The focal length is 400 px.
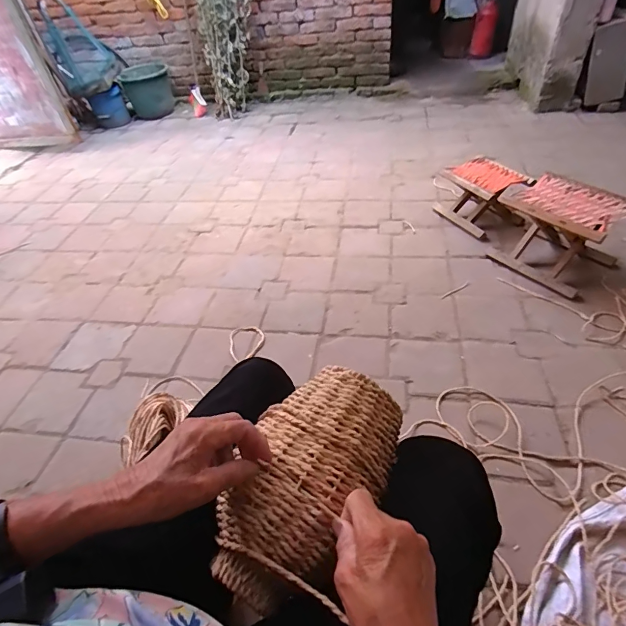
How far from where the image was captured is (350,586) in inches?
11.61

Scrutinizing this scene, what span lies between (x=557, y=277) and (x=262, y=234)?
43.60 inches

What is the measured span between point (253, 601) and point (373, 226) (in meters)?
1.49

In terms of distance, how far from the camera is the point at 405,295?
1348mm

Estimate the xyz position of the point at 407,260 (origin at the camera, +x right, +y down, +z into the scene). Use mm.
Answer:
(352, -194, 1491)

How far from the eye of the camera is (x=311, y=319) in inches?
50.70

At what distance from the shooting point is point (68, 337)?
1336 mm

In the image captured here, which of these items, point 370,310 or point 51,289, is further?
point 51,289

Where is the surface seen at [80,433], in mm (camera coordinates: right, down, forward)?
(-616, 320, 1062)

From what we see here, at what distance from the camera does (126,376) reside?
1191mm

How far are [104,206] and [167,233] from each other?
1.750 ft

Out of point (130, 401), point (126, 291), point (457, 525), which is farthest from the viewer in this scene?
point (126, 291)

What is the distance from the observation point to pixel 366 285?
139.3cm

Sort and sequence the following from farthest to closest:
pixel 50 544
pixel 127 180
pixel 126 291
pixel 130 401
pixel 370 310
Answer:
pixel 127 180 > pixel 126 291 > pixel 370 310 > pixel 130 401 > pixel 50 544

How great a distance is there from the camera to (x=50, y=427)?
1.08m

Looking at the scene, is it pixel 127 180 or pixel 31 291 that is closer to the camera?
pixel 31 291

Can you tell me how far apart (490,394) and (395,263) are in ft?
2.02

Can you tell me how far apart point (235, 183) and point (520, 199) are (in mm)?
1359

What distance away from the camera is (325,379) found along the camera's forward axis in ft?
1.58

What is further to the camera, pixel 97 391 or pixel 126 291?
pixel 126 291

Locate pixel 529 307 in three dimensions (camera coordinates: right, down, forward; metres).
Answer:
(0.682, -0.018, 1.264)

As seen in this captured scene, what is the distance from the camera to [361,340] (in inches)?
47.69

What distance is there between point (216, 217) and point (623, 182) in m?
1.86
